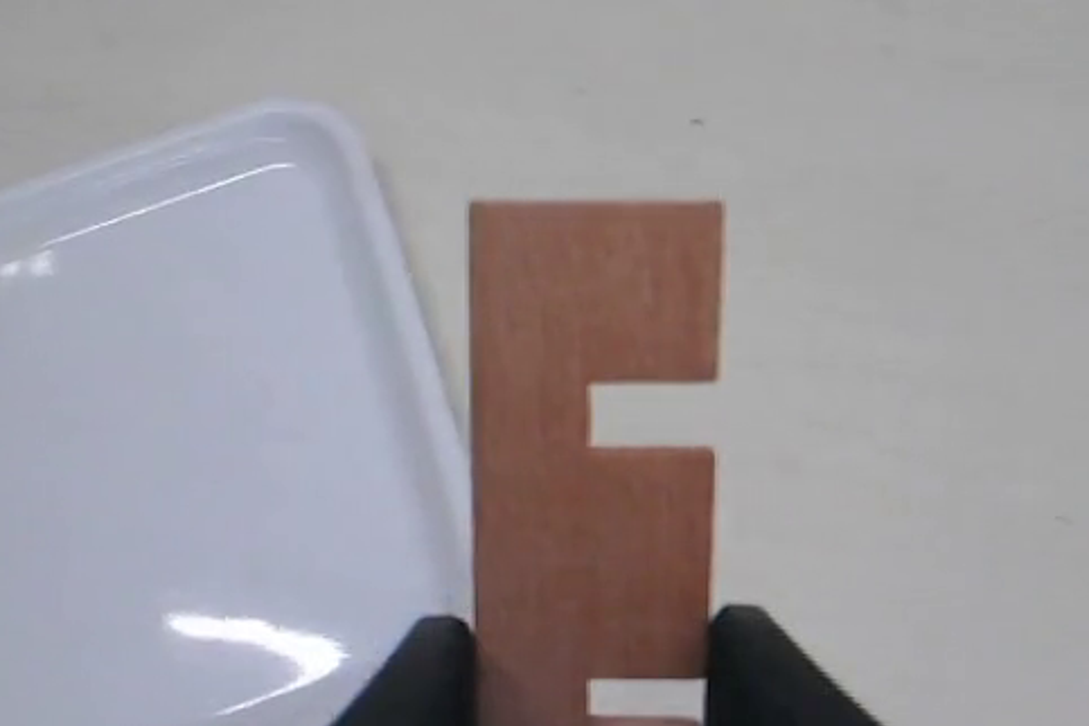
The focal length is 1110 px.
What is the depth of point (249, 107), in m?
0.346
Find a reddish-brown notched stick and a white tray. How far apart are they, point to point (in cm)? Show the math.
Reddish-brown notched stick: pixel (585, 436), depth ≈ 11.4 cm
White tray: pixel (167, 458), depth ≈ 30.3 cm
Offset in the image plane ≈ 10.7 cm
Depth offset = 30.3 - 11.4 = 18.9 cm
Total distance = √(offset in the image plane² + depth offset²) = √(10.7² + 18.9²) = 21.7 cm
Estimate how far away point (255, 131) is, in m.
0.344
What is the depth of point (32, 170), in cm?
36.1
